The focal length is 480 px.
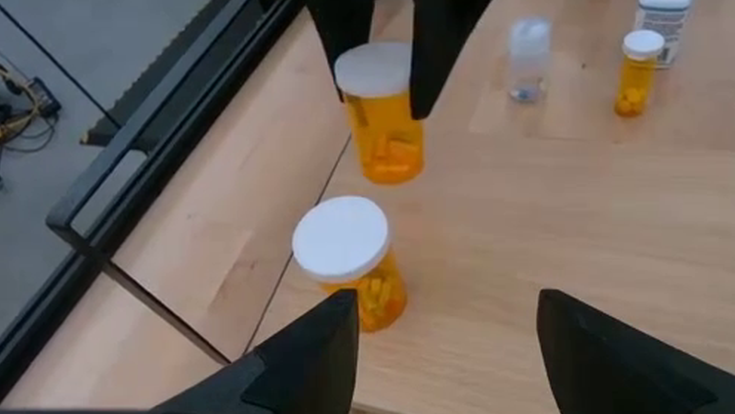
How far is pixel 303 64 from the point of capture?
528 millimetres

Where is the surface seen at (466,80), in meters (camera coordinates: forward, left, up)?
(0.447, -0.092, 0.117)

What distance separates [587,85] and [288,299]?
309mm

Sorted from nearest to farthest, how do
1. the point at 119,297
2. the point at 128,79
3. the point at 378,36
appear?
the point at 119,297 < the point at 378,36 < the point at 128,79

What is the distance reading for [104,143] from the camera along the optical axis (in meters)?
2.060

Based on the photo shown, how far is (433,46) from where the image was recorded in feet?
0.715

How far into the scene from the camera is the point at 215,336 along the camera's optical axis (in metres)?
0.338

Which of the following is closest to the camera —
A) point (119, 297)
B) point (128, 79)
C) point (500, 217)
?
point (500, 217)

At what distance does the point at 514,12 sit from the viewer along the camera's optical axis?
49.9cm

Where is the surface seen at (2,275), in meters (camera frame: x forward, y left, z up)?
(1.692, 1.233, -0.233)

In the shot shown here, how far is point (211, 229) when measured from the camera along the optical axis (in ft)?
1.329

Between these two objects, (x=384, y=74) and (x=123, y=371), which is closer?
(x=384, y=74)

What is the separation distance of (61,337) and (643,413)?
41.4 cm

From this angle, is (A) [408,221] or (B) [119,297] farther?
(B) [119,297]

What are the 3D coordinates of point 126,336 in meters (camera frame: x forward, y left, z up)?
(0.357, 0.175, -0.094)

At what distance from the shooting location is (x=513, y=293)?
0.253 m

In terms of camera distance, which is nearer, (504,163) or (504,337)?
(504,337)

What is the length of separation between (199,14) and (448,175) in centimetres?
273.5

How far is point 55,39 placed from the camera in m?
2.846

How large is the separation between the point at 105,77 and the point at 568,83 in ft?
8.357

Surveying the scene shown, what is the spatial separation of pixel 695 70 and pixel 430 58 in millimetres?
300

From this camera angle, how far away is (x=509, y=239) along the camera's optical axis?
0.276 meters

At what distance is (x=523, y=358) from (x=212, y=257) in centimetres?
25.4
